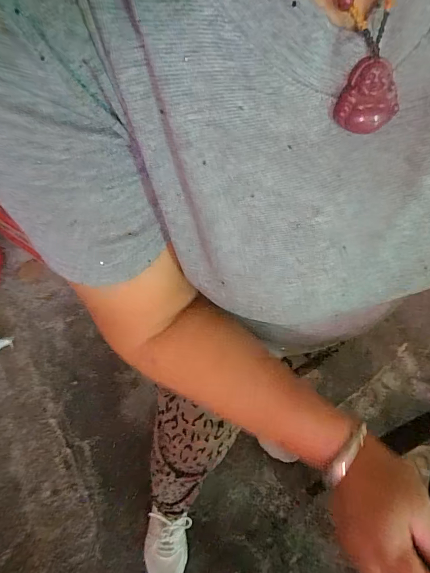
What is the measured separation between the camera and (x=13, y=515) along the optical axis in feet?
2.834

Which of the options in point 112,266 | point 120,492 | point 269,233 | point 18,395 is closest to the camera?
point 269,233

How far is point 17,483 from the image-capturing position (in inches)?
36.30

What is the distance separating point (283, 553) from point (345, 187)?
0.974 m

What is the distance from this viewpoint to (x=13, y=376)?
1152 mm

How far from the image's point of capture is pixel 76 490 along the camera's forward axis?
2.990 feet

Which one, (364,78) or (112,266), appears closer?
(364,78)

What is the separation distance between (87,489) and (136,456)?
0.516ft

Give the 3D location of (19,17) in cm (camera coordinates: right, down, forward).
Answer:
(-6.4, -8.8, 12.5)

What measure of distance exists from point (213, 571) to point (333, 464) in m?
0.781

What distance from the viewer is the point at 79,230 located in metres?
0.188

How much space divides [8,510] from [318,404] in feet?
3.195

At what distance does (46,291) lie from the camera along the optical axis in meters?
1.494

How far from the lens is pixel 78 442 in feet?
3.284

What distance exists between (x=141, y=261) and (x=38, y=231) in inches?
2.24

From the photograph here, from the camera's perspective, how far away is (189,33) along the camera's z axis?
0.439 feet

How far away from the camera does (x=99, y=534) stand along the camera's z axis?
2.810 feet

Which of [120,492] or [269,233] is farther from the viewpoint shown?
[120,492]

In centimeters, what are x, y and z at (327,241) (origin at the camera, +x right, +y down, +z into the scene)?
(5.6, -2.2, 18.3)

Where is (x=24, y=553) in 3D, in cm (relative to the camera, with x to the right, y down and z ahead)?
(-45.7, 64.4, 81.1)

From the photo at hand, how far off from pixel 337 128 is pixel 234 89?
5.1cm

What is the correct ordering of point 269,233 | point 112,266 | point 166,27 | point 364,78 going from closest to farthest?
point 166,27, point 364,78, point 269,233, point 112,266
